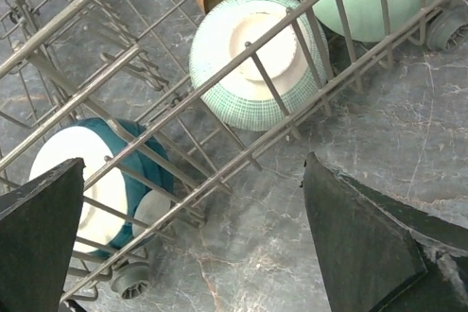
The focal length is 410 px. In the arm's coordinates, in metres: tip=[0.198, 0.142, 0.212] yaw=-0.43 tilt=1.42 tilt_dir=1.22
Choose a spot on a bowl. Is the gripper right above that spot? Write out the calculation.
Bowl: pixel (239, 99)
Where the gripper would land: (317, 260)
Offset right in the picture ≈ -0.021 m
Offset up in the picture ≈ 0.097 m
Picture right, in the arm's axes = (cos(yaw), sin(yaw)) = (cos(-0.43), sin(-0.43)) = (0.909, -0.417)
Picture up, in the arm's axes = (-sin(yaw), cos(yaw)) = (0.417, 0.909)
Move = offset right × picture right + offset up × picture up = -0.021 × (0.909, -0.417) + 0.097 × (0.417, 0.909) = (0.021, 0.097) m
New position = tip + move = (0.198, 0.142) + (0.021, 0.097) = (0.219, 0.239) m
Distance to move = √(0.021² + 0.097²) = 0.099 m
Lined up (within 0.02 m)? 0.099 ≥ 0.02, so no
